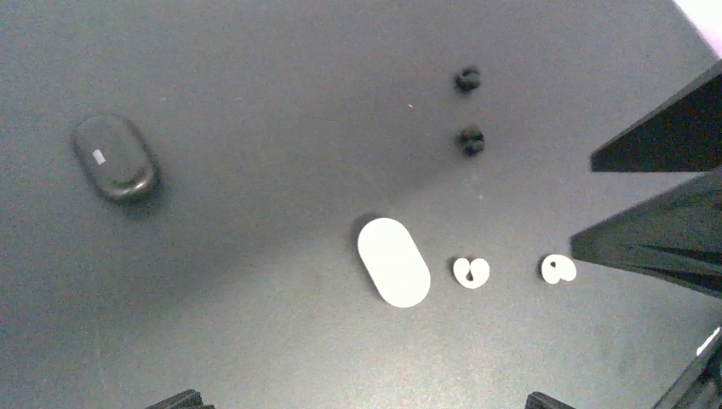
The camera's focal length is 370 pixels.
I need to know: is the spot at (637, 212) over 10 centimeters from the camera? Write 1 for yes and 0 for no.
1
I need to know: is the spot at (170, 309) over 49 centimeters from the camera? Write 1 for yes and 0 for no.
0
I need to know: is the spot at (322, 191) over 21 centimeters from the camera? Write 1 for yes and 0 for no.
1
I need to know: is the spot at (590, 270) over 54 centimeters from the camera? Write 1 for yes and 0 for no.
0
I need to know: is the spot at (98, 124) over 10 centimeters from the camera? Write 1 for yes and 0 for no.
1
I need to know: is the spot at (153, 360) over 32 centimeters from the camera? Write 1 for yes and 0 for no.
0
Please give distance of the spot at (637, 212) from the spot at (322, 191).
~20.3 centimeters
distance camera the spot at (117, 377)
~22.0 centimeters
